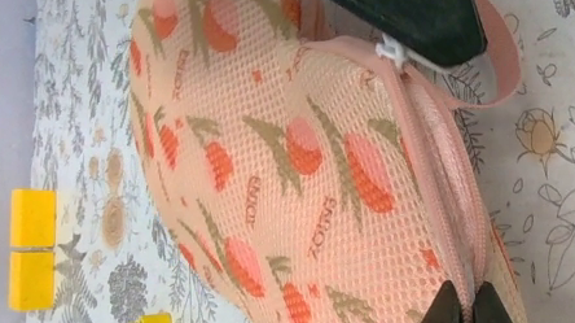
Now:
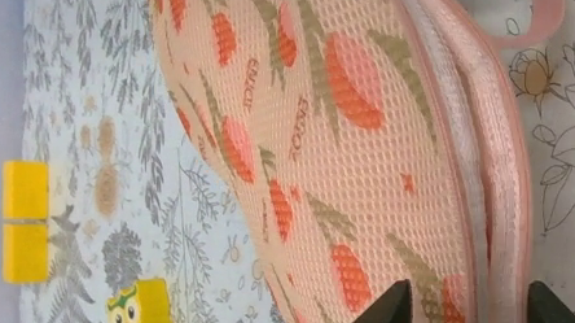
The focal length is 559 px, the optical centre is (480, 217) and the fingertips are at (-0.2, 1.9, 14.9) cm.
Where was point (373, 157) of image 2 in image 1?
[389, 239]
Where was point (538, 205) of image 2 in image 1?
[542, 264]
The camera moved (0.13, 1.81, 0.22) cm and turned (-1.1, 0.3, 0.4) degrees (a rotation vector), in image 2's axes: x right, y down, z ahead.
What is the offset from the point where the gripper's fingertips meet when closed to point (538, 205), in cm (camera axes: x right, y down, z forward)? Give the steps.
Match in image 1: (542, 264)
Lens distortion: small
Without the rotation = (542, 264) rotated by (1.1, -0.3, -0.4) degrees = (539, 253)
Disparity in y = 253 − 205 = 48 px
Pixels from centre = 253 − 217 = 36 px
Depth = (focal length × move down − pixels from centre × move ahead) ÷ disparity = (559 × 1.81 − 36 × 0.22) ÷ 48 = (1011.79 − 7.92) ÷ 48 = 1003.87 ÷ 48 = 20.9 cm
Right of the camera = (x − centre x) × depth ÷ focal length = (538 − 480) × 20.9 ÷ 559 = 2.2 cm
Down from the camera = (y − centre y) × depth ÷ focal length = (205 − 217) × 20.9 ÷ 559 = -0.4 cm
Offset = (right, down, depth) − fingertips = (2.2, -0.4, 20.9) − (-0.2, 1.9, 14.9) = (2.4, -2.3, 6.0) cm
Would closing now pinch that exact spot? no
